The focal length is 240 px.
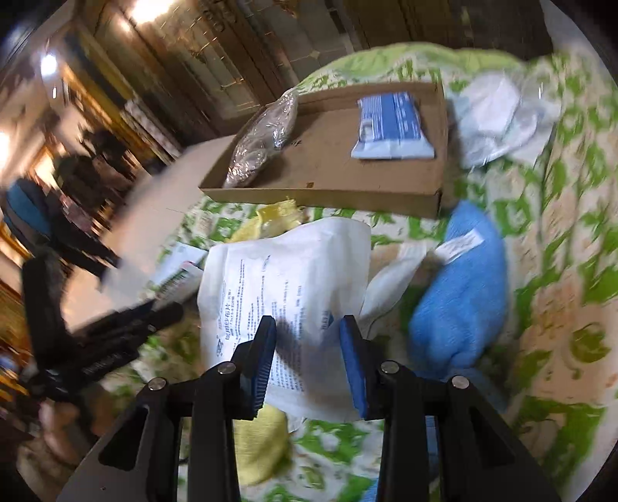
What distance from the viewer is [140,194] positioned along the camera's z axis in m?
2.205

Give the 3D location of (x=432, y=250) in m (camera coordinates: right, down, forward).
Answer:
(0.099, -0.008, 0.172)

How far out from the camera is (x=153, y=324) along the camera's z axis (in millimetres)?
163

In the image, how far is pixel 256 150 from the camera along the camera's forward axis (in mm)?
284

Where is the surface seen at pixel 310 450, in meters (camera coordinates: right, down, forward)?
(0.001, 0.138, 0.132)

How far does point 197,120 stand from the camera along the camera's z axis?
1.743m

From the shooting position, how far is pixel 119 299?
1382mm

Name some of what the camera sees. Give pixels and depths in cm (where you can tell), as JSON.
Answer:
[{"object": "white gauze pouch", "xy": [285, 277], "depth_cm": 12.8}, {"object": "quilt", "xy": [559, 270]}]

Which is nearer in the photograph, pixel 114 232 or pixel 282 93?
pixel 282 93

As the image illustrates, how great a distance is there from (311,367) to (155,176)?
9.855ft

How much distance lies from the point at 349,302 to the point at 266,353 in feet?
0.176

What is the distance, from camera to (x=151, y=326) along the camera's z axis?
0.526ft

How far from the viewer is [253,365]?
0.079m

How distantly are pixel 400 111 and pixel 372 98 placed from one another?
0.056 meters

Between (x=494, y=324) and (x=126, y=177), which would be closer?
(x=494, y=324)

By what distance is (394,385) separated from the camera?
0.066m

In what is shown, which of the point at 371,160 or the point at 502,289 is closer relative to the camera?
the point at 502,289

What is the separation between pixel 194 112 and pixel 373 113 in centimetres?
212.4
